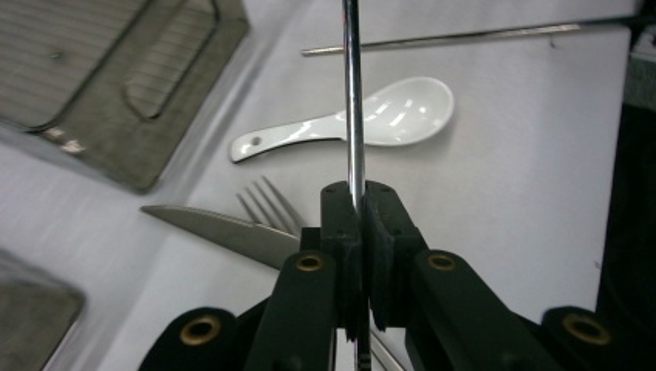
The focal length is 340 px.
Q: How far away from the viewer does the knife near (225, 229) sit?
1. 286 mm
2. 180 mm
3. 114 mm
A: 2
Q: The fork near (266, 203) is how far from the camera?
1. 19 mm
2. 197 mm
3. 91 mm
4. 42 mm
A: 2
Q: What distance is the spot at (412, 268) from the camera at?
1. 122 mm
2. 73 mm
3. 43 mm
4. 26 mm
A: 2
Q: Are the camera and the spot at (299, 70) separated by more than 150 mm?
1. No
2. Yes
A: 2
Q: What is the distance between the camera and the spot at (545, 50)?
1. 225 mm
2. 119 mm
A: 1
